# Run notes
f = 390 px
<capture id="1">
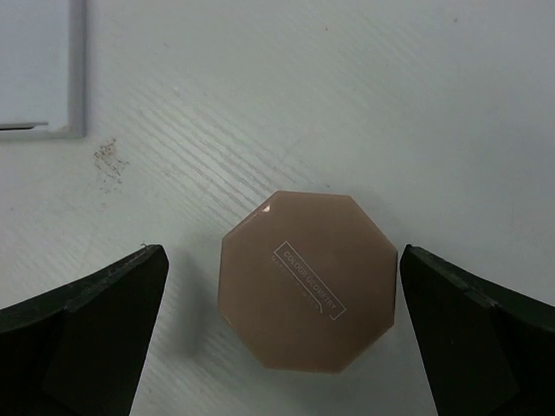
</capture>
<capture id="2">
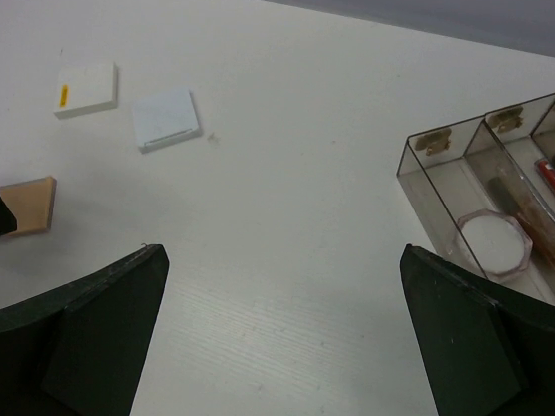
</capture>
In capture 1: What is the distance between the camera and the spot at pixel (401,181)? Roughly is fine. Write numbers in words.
one hundred sixty-eight millimetres
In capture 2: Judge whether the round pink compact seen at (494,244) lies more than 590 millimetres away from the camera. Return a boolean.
false
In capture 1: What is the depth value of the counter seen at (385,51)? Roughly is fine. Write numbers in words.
one hundred seventy-one millimetres
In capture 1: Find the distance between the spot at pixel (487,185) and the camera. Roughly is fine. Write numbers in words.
one hundred sixty-seven millimetres
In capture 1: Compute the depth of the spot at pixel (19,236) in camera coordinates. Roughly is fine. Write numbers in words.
one hundred seventy-one millimetres
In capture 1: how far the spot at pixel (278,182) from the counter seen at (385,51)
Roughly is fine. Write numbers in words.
seventy-five millimetres
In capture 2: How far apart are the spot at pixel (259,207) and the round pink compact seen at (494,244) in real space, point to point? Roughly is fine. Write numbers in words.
two hundred twenty-three millimetres
